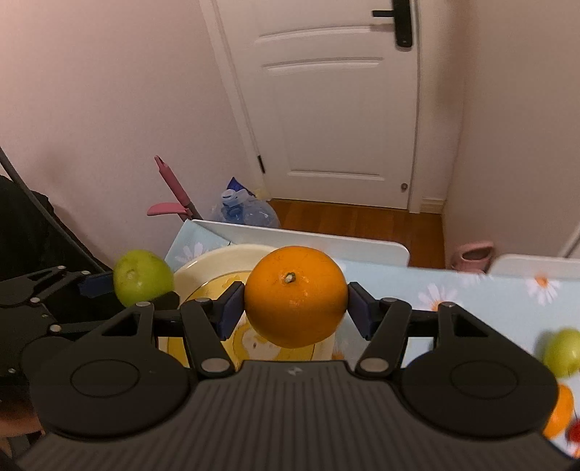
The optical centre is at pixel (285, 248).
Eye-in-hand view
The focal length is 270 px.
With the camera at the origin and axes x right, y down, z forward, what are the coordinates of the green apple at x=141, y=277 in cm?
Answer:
-11.2, 4.0, 17.4
